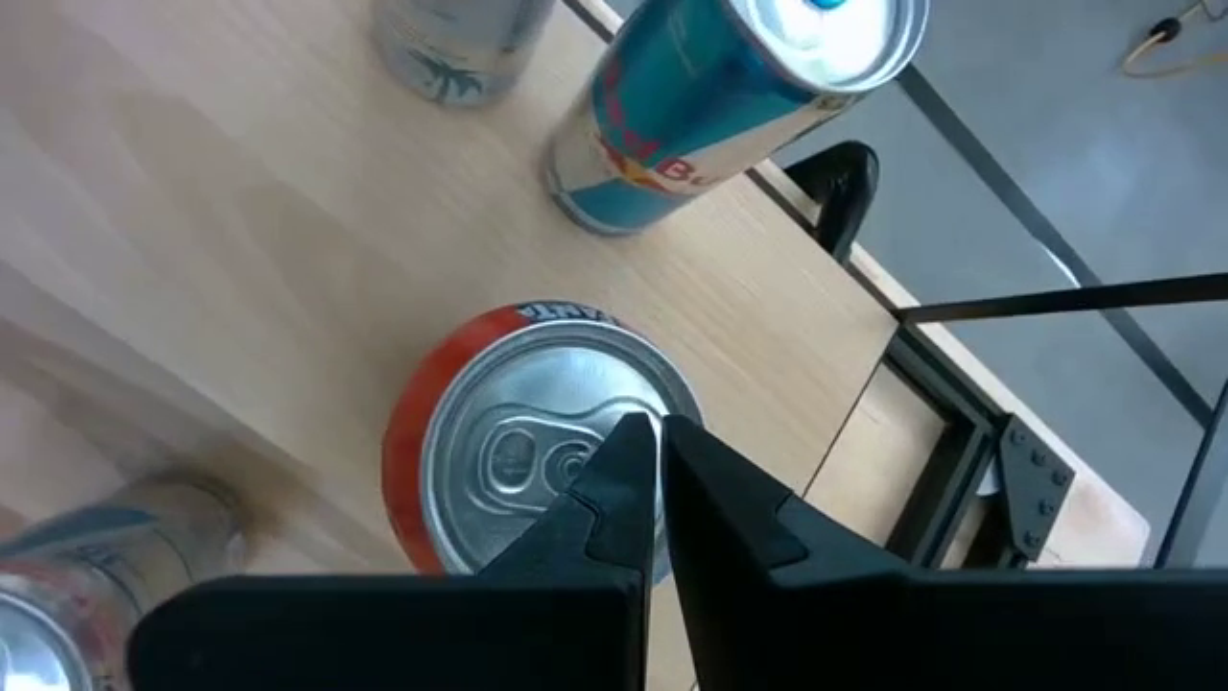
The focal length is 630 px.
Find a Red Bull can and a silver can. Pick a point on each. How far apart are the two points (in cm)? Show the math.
Red Bull can: at (726, 75), depth: about 12.7 cm
Silver can: at (534, 377), depth: about 12.3 cm
Offset in the image plane: about 7.2 cm
Depth offset = 12.7 - 12.3 = 0.4 cm
Distance = sqrt(offset in the image plane^2 + depth offset^2) = sqrt(7.2^2 + 0.4^2) = 7.2 cm
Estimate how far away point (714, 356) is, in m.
0.260
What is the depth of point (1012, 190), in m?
1.598
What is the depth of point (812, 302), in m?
0.279
